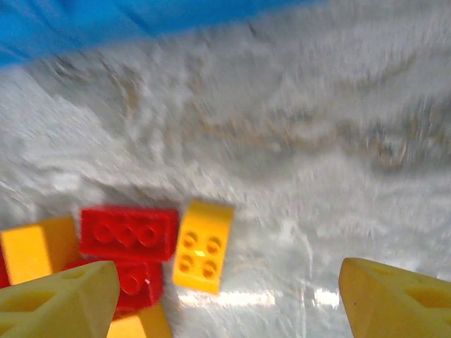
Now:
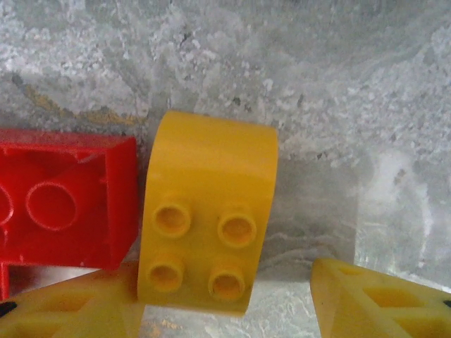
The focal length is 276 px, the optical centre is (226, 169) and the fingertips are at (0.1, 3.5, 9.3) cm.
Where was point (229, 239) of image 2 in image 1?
[210, 253]
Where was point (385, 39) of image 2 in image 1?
[278, 172]
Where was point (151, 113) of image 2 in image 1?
[184, 199]
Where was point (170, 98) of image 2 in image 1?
[192, 194]
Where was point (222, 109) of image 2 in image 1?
[212, 198]
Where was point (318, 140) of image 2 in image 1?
[254, 212]
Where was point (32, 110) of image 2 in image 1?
[138, 198]
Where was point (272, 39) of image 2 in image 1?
[232, 172]
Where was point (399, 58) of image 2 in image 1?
[285, 179]
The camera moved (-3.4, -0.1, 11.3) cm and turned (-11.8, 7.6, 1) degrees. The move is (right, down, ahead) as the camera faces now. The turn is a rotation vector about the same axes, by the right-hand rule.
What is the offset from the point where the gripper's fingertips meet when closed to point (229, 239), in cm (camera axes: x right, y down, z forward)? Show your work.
Match in image 1: (210, 253)
Lens distortion: small
With the camera's turn undone = (210, 253) rotated by (11.8, -7.6, -1) degrees = (175, 195)
Disparity in x = 175 - 229 = -54 px
Pixels from centre = 175 - 226 = -51 px
Depth = (focal length * move right - pixels from centre * move ahead) / disparity = (276 * (-3.4) - (-51) * 11.3) / (-54) = (-938.4 - (-576.3)) / (-54) = -362.1 / (-54) = 6.7 cm
Right of the camera = (x - centre x) * depth / focal length = (229 - 226) * 6.7 / 276 = 0.1 cm
Down from the camera = (y - centre y) * depth / focal length = (239 - 169) * 6.7 / 276 = 1.7 cm
Offset = (right, down, depth) - fingertips = (0.1, 1.7, 6.7) - (0.1, 3.5, 9.3) = (0.0, -1.8, -2.6) cm
Would the fingertips close on that exact spot? no
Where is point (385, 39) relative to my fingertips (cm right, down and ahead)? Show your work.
Match in image 1: (278, 172)
Lens distortion: small
With the camera's turn undone = (278, 172) rotated by (11.8, -7.6, -1) degrees = (241, 114)
Disparity in x = 241 - 385 = -144 px
Pixels from centre = 241 - 226 = 15 px
Depth = (focal length * move right - pixels from centre * move ahead) / disparity = (276 * (-3.4) - 15 * 11.3) / (-144) = (-938.4 - 169.5) / (-144) = -1107.9 / (-144) = 7.7 cm
Right of the camera = (x - centre x) * depth / focal length = (385 - 226) * 7.7 / 276 = 4.4 cm
Down from the camera = (y - centre y) * depth / focal length = (39 - 169) * 7.7 / 276 = -3.6 cm
Offset = (right, down, depth) - fingertips = (4.4, -3.6, 7.7) - (0.1, 3.5, 9.3) = (4.3, -7.1, -1.6) cm
Would the fingertips close on that exact spot? no
